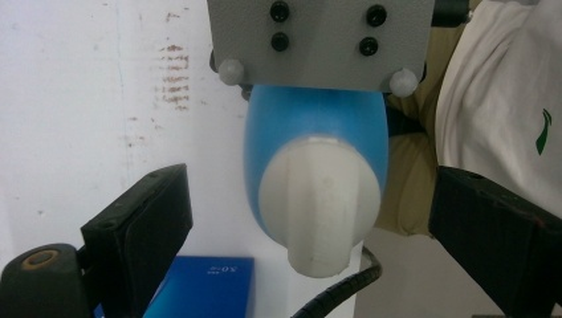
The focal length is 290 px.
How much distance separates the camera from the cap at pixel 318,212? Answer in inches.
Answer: ~3.0 in
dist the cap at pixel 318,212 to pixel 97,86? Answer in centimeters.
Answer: ~35.1 cm
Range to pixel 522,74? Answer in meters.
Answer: ~0.346 m
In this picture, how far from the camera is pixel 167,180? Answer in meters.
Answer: ~0.083 m
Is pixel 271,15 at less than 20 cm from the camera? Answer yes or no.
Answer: yes
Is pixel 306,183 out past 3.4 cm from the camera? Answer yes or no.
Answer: yes
